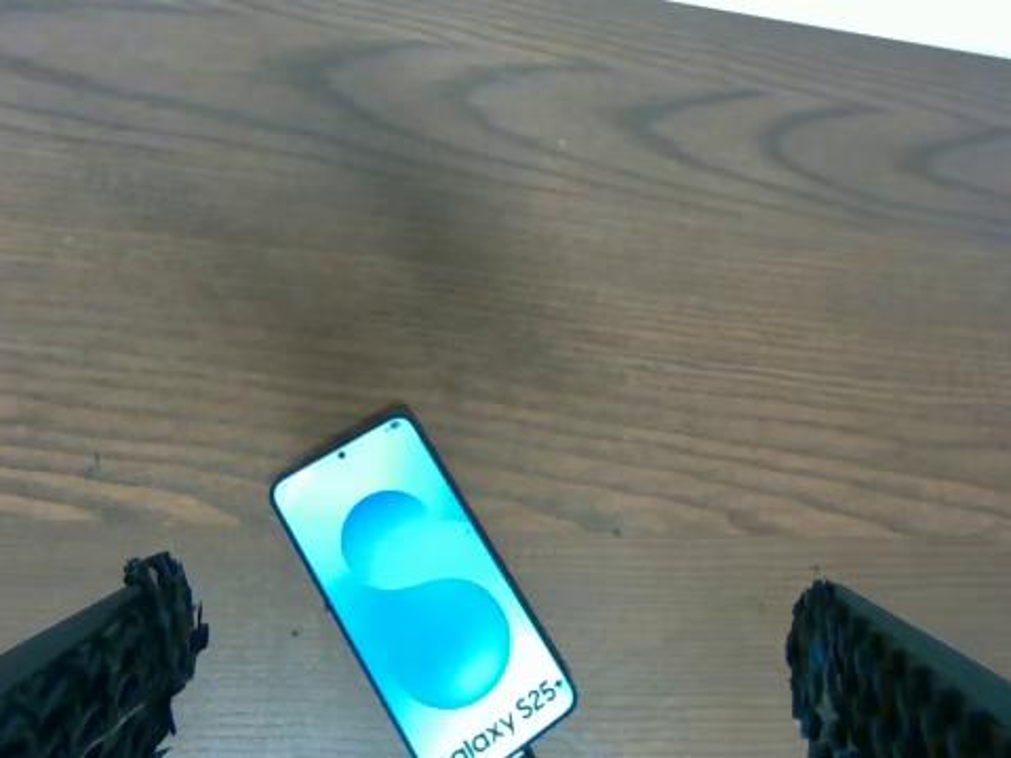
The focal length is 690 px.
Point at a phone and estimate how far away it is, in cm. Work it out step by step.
Pixel: (453, 649)
Endpoints: (349, 640), (495, 556)
Size in the image = √((495 − 349)² + (640 − 556)²) = 168 px
Physical size ≈ 7.4 cm
Depth = focal length × physical size ÷ size in the image = 690 × 7.4 ÷ 168 = 30.4 cm
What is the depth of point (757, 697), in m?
0.33
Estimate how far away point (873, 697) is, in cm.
7.8
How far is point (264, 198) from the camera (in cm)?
36.5
